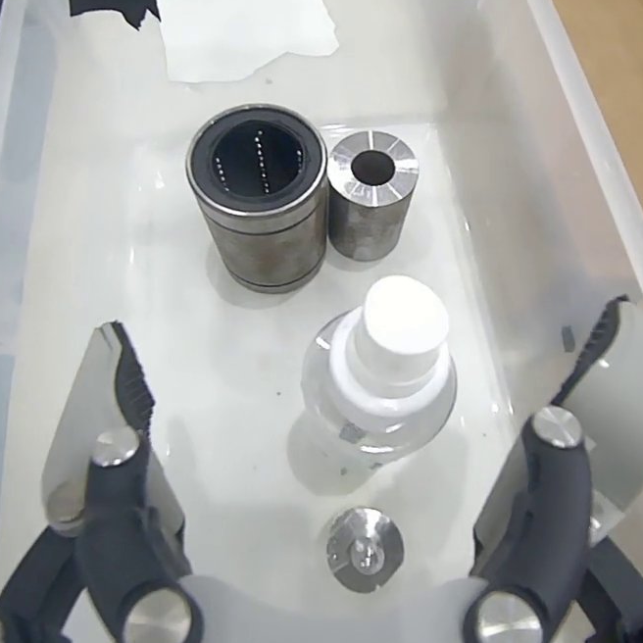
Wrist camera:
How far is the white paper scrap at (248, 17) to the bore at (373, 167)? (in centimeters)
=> Just about 8.4 cm.
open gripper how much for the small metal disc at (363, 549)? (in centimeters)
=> I'd estimate 3.0 cm.
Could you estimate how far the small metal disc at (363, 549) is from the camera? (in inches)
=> 7.1 in, roughly.
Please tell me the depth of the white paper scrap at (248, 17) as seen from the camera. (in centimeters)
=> Estimated at 19.8 cm.
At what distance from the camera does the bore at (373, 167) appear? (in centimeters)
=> Estimated at 19.9 cm.
